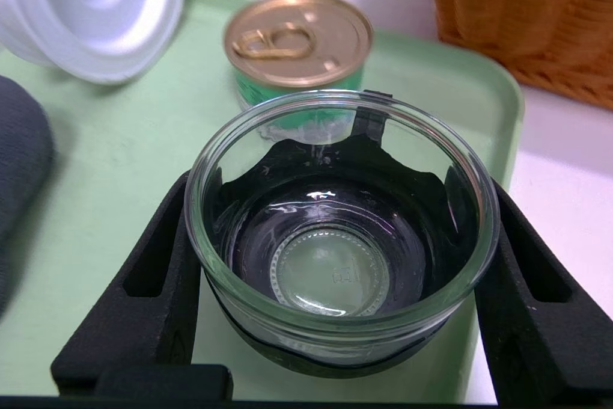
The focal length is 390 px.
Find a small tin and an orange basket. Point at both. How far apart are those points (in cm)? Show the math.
Small tin: at (300, 33), depth ≈ 17.7 cm
Orange basket: at (577, 30), depth ≈ 16.5 cm
Offset across the image ≈ 11.9 cm
Depth offset = 17.7 − 16.5 = 1.2 cm
Total distance = √(offset across the image² + depth offset²) = √(11.9² + 1.2²) = 12.0 cm
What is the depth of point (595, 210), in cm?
18.4
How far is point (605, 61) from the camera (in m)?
0.175
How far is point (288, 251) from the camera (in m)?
0.141
